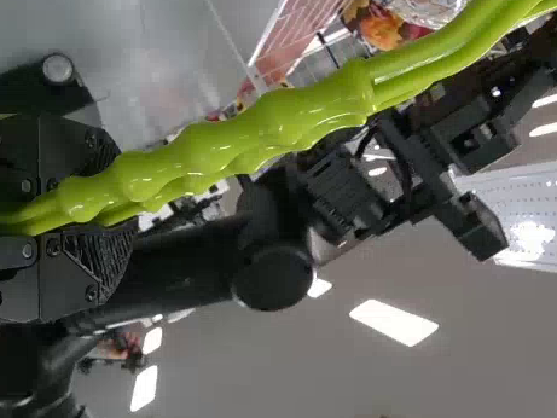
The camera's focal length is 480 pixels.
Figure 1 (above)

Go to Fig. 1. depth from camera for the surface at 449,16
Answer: ~56.9cm.
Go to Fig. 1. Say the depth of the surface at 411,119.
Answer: ~36.2cm.
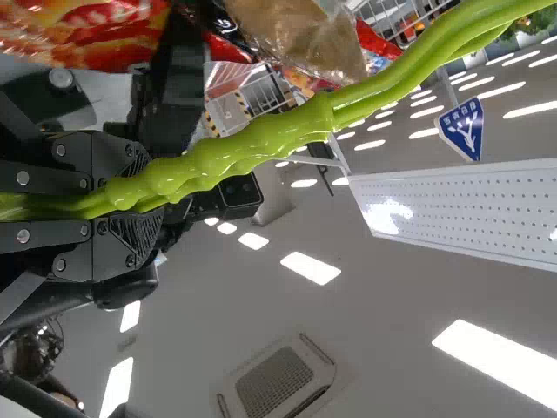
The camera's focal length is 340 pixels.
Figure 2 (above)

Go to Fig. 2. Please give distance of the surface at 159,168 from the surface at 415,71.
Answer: ~9.6cm.
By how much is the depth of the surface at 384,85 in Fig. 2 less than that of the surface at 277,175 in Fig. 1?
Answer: 32.6cm.
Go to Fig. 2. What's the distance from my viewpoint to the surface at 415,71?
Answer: ~11.2cm.
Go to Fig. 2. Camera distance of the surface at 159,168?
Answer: ~12.8cm.
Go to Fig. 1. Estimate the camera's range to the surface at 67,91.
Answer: ~272.1cm.
